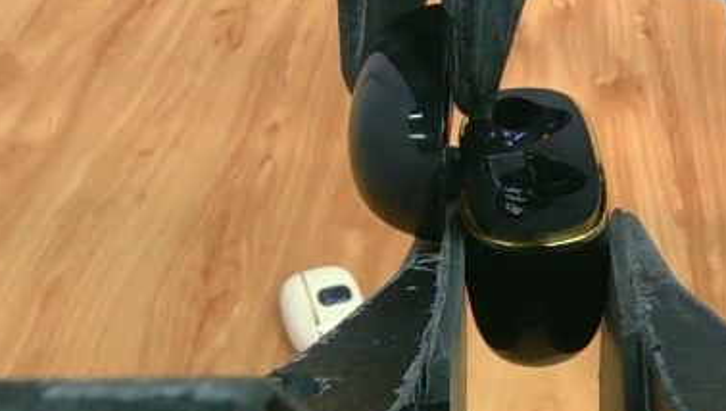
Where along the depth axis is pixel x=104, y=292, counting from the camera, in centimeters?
Around 52.4 centimeters.

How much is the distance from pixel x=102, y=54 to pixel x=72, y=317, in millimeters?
Around 231 millimeters.

